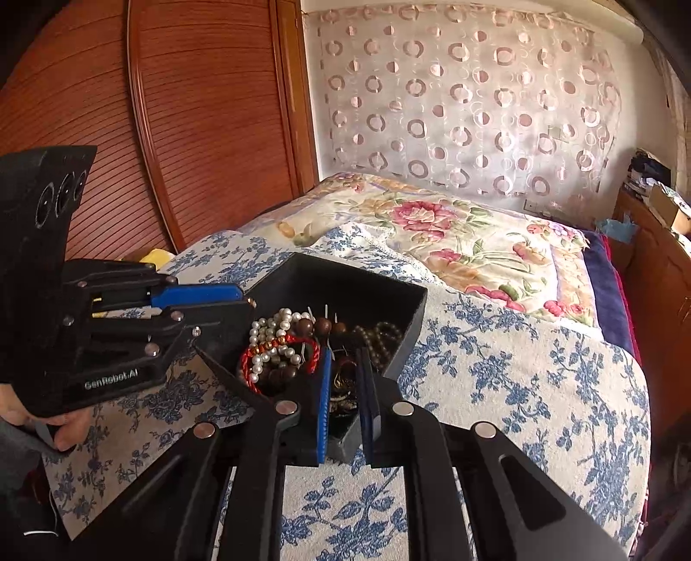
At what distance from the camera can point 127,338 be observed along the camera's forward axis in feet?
0.28

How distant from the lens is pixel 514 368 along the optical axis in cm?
18.7

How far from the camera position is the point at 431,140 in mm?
1628

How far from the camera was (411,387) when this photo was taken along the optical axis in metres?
0.19

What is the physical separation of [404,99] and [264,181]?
4.087 ft

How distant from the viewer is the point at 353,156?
200.3cm

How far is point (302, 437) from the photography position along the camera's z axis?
72 millimetres

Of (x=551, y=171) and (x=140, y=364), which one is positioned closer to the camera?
(x=140, y=364)

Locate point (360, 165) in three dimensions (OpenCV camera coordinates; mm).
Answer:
(137, -1044, 2025)

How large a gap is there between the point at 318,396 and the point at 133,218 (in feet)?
3.07

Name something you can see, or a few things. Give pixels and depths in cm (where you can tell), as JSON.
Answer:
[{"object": "open black box", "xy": [372, 281], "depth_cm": 21.0}, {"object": "red cord bracelet", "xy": [275, 343]}, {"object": "ring", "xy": [342, 374]}, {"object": "wooden wardrobe", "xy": [194, 130], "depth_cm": 71.8}]

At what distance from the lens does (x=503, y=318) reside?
229mm

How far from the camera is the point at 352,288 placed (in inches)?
8.78

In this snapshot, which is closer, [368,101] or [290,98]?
[290,98]

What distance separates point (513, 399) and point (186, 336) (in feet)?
0.74

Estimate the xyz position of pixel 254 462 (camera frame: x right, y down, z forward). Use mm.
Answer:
(-23, 44, 55)

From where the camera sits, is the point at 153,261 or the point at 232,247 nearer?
the point at 232,247

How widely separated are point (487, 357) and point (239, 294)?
0.20 meters
